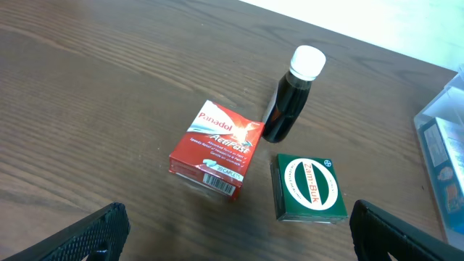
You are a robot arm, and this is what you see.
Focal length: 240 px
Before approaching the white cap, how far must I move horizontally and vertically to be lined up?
2.8 inches to the right and 1.4 inches up, roughly.

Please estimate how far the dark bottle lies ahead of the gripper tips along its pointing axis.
Around 6.3 inches forward.

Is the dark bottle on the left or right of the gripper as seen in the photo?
Right for the dark bottle.

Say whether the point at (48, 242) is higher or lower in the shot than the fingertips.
In the shot, the point at (48, 242) appears lower than the fingertips.

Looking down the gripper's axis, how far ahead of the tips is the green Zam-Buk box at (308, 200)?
3.9 inches from the fingertips.

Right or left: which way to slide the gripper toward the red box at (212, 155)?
Left!

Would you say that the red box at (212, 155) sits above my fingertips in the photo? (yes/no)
Yes.

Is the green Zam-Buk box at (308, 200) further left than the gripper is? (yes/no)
no

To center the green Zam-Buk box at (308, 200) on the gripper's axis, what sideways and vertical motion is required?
The in-plane displacement from the gripper axis to the green Zam-Buk box at (308, 200) amounts to 2.8 inches to the right and 3.3 inches down.

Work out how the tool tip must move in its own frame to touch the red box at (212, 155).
The fingertips will meet the red box at (212, 155) after a gripper-frame move of 0.8 inches to the left, 1.9 inches down and 4.7 inches forward.

